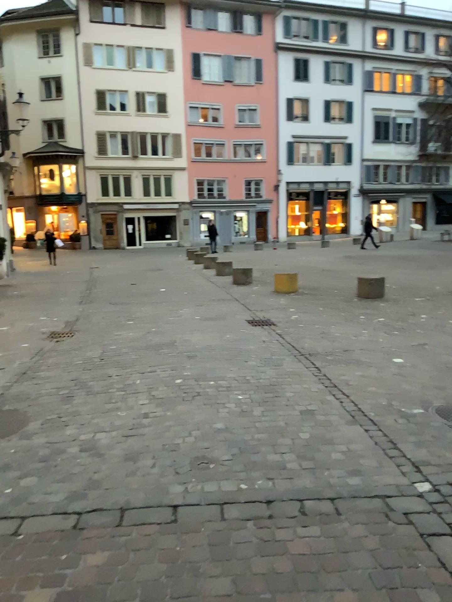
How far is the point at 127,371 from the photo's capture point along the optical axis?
15.8 feet

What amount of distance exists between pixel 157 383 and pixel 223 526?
2.27 metres

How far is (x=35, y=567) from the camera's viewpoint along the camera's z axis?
2033 mm

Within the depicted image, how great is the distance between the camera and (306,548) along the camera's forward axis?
2.10 metres

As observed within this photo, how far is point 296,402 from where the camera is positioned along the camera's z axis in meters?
3.88

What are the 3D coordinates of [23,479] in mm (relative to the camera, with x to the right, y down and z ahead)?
(-1135, 1045, 2797)

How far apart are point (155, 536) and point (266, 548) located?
0.50m

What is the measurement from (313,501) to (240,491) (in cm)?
37

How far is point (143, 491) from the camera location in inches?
102

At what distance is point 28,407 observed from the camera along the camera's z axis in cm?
403

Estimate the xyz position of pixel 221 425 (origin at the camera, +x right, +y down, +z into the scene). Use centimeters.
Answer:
(-3, 91, 344)

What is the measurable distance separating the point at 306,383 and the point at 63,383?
2214 mm

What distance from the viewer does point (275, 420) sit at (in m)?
3.51

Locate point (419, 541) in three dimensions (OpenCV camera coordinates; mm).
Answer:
(834, 1060, 2133)

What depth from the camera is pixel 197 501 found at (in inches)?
98.0

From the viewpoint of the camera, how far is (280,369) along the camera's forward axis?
4766 mm

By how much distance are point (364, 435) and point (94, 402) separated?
6.98 feet

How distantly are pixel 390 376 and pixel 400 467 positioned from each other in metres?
1.73
